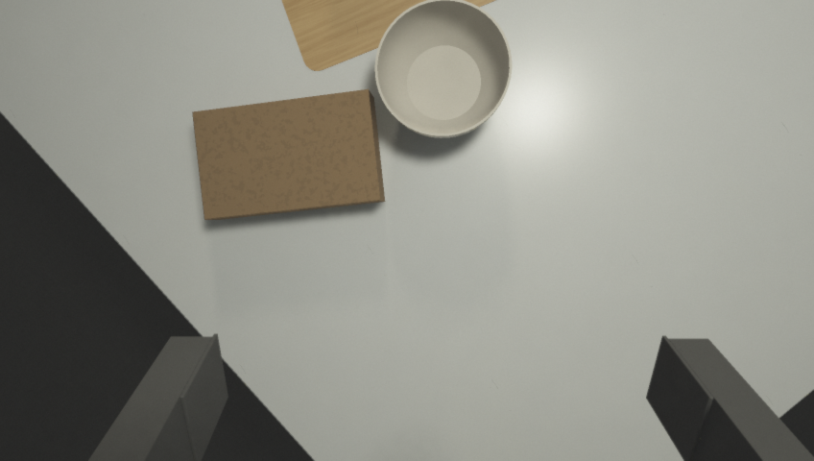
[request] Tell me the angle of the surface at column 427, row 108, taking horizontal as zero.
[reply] 0 deg
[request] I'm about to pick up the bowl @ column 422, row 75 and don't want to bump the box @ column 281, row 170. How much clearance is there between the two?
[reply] 11 millimeters
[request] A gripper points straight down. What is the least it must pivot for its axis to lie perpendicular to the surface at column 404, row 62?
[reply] 47 deg
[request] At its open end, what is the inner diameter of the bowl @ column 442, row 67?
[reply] 95 millimeters
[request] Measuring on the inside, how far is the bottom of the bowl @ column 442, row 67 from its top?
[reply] 44 millimeters
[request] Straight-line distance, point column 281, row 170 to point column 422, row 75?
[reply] 136 millimeters
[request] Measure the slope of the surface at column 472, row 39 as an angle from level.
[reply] 53 deg
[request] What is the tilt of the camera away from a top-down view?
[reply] 5 deg
